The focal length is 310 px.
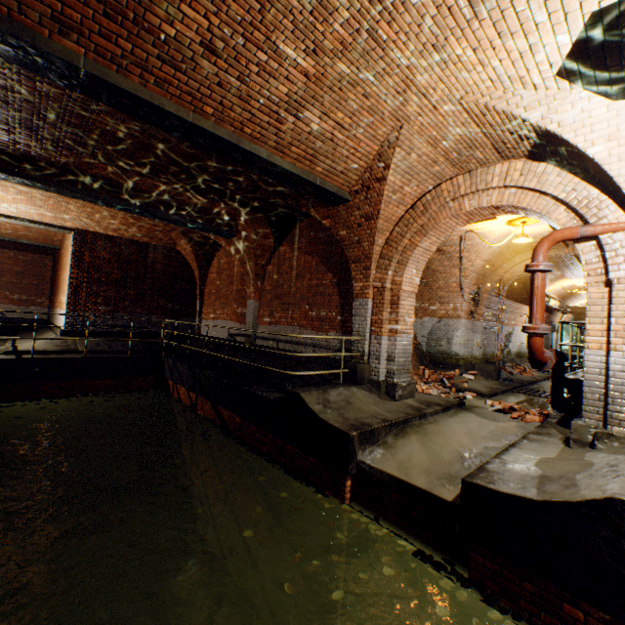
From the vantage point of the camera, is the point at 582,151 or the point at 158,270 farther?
the point at 158,270

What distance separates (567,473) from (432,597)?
7.63 ft

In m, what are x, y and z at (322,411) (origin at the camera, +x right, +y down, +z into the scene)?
(0.18, 1.75, 5.51)

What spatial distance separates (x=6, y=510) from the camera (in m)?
8.73

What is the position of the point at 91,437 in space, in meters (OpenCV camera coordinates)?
(-7.13, 4.05, 10.08)

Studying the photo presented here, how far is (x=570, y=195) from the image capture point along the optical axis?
4.83m

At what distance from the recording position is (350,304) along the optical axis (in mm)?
8078

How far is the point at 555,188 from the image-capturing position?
16.4ft

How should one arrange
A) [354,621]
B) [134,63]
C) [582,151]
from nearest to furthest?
[134,63]
[582,151]
[354,621]

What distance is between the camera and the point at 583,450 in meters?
4.41

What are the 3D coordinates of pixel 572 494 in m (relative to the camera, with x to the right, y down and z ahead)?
(2.50, 1.75, 3.01)

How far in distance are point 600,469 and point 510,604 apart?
5.70 feet

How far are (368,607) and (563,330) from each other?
2592 cm

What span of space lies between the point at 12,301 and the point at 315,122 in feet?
70.1

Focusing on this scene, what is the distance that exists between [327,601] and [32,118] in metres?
9.50

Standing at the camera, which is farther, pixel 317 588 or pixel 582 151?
pixel 317 588

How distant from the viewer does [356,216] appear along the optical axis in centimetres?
706

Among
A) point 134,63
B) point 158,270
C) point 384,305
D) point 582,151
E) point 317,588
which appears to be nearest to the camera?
point 134,63

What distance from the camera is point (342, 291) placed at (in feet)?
27.2

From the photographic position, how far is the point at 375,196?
6441 millimetres

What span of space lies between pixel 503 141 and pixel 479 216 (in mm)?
1617

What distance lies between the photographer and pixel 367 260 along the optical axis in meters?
7.36

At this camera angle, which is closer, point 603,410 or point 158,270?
point 603,410
